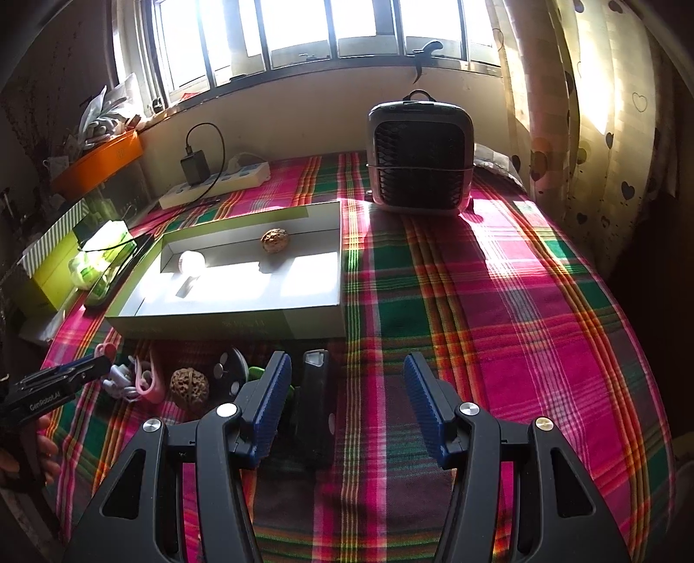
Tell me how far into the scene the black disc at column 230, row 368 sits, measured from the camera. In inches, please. About 6.2 inches
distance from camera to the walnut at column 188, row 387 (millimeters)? About 147 millimeters
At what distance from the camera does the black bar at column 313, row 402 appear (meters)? About 0.133 meters
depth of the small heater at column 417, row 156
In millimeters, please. About 242 millimeters
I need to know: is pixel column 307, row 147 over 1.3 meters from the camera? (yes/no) No
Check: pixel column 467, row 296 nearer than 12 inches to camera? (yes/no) Yes
